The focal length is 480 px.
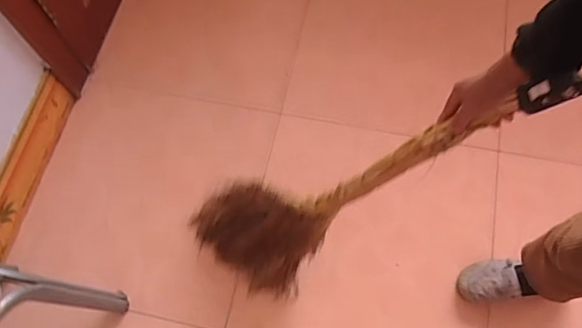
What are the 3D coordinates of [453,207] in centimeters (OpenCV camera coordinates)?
(40.3, 10.9, 119.1)

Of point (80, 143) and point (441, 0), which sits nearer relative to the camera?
point (80, 143)

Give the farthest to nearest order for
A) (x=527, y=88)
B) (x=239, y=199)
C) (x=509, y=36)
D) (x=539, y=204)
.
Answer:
(x=509, y=36), (x=539, y=204), (x=239, y=199), (x=527, y=88)

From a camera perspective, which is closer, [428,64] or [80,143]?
[80,143]

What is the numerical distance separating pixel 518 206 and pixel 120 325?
1.02m

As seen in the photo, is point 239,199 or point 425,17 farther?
point 425,17

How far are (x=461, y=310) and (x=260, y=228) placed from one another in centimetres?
51.1

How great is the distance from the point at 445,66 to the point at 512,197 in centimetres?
57.2

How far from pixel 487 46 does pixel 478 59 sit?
0.05 metres

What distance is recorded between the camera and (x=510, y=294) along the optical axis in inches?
41.86

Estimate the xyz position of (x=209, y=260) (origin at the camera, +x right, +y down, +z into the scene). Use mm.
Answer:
(-198, 234, 1164)

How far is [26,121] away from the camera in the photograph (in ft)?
4.05

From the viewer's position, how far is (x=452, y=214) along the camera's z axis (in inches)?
46.79

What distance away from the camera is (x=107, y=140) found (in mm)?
1345

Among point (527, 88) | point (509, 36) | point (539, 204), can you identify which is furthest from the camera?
point (509, 36)

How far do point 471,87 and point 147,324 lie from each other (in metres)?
0.89

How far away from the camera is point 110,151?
134.5 cm

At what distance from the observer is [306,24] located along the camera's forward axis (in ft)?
4.95

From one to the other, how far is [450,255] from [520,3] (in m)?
0.92

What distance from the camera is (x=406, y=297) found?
1142 mm

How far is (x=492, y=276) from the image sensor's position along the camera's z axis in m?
1.08

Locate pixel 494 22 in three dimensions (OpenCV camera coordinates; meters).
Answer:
(0.663, -0.463, 1.563)

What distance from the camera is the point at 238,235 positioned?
3.667ft
